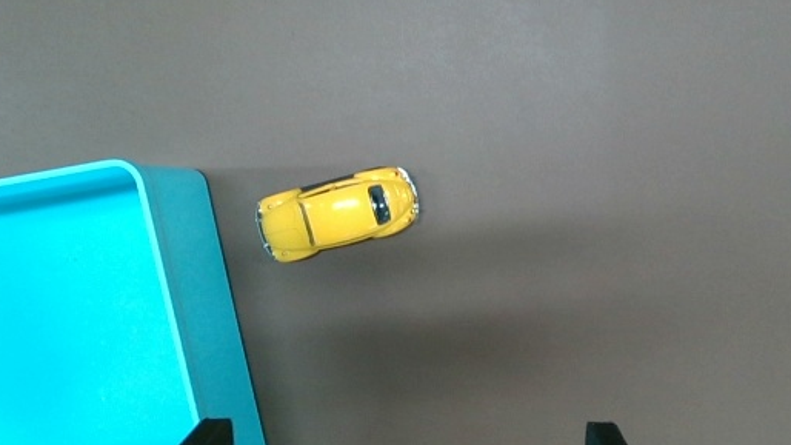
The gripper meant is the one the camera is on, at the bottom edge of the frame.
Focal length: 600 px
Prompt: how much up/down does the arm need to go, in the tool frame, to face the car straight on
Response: up by 3.9 centimetres

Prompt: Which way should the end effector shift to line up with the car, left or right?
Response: left

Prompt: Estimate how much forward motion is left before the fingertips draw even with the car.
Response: 23.2 centimetres

